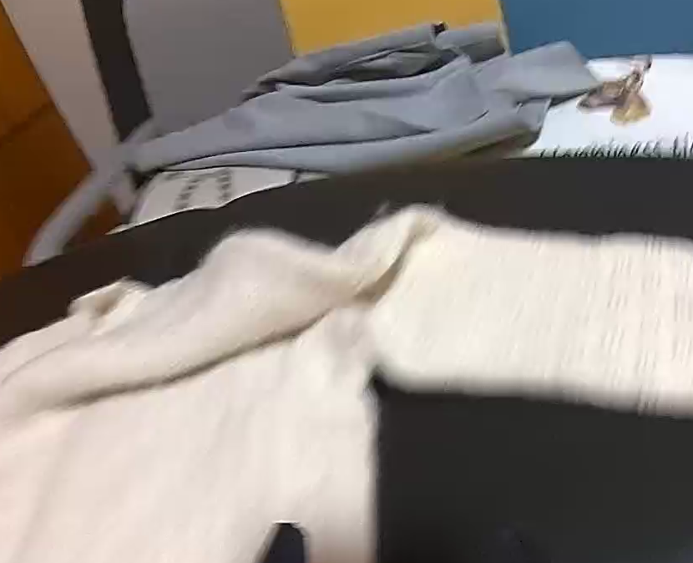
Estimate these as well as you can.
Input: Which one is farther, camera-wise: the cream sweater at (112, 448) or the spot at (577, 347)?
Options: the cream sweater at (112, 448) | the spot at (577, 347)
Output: the cream sweater at (112, 448)
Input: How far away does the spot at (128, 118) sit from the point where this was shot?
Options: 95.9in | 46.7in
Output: 46.7in
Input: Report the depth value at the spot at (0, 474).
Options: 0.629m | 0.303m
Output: 0.303m
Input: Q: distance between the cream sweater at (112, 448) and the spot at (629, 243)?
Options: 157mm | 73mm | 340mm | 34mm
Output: 340mm
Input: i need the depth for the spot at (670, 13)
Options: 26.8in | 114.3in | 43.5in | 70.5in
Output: 26.8in
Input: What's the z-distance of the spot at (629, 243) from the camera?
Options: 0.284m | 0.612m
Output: 0.284m
